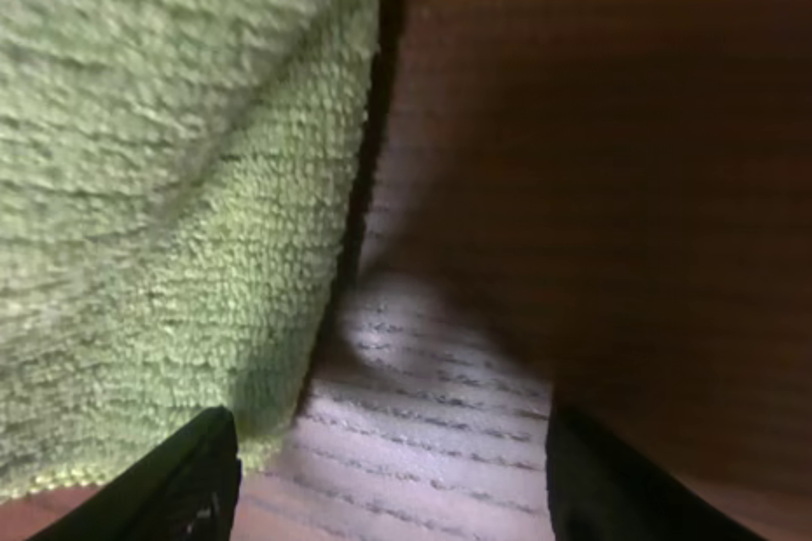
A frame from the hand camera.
What's the left-right and up-down distance between where the gripper is pointing and the green cloth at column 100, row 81? left by 37 mm, up by 60 mm
I want to know how far the green cloth is from the camera. 73 mm
